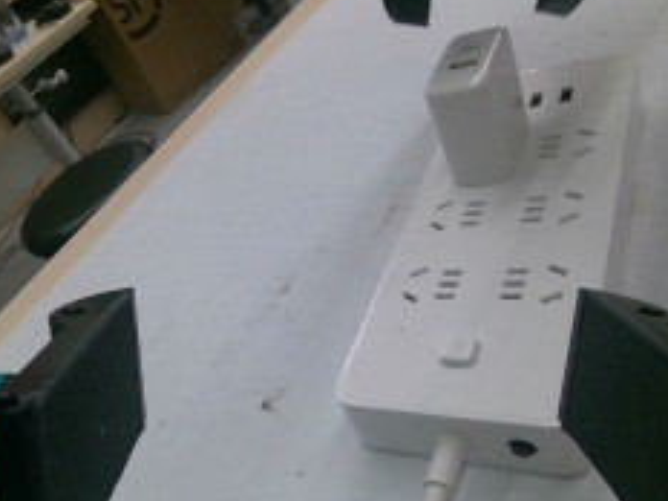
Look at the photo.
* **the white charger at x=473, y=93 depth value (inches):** 9.7
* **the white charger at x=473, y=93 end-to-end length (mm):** 64
